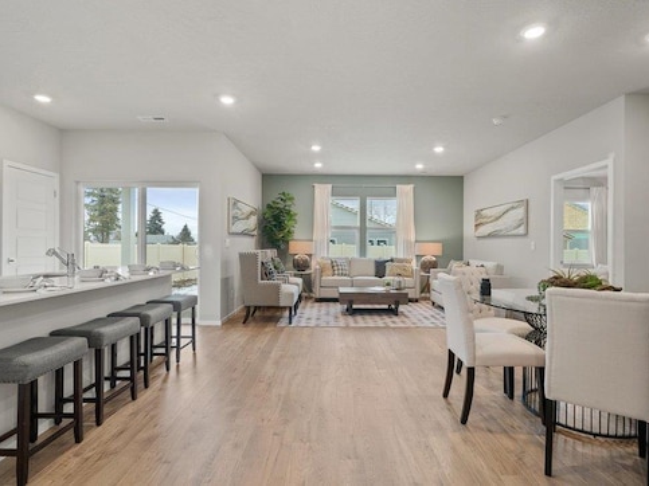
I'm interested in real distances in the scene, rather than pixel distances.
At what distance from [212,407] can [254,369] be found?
0.86m

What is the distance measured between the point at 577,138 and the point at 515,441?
4.02 metres

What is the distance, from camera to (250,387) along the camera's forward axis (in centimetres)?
330

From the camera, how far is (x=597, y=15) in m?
2.72

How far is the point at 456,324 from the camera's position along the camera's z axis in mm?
2761

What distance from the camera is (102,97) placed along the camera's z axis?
4.42 metres

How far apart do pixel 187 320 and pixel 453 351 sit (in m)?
4.18

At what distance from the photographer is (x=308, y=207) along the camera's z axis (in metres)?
9.32

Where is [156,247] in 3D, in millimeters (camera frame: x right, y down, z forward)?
(-2400, 69, 5913)

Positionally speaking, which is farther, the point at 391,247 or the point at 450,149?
the point at 391,247

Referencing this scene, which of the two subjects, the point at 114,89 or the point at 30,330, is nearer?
the point at 30,330

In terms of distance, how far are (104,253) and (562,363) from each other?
5856mm

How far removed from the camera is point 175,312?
13.0 ft

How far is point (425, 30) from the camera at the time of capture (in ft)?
9.67

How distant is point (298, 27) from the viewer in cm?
294

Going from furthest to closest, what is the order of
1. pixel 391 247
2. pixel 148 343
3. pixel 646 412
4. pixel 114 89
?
pixel 391 247
pixel 114 89
pixel 148 343
pixel 646 412

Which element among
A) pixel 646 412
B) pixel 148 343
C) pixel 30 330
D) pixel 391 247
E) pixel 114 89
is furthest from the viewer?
pixel 391 247

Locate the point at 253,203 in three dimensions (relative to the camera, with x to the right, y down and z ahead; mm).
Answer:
(-1414, -788, 8200)

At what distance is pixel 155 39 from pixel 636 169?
4648 millimetres

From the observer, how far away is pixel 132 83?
404 cm

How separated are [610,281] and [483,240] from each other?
3638 millimetres

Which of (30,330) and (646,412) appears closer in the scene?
(646,412)

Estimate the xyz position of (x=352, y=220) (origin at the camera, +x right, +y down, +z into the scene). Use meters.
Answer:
(0.66, -0.51, 9.46)
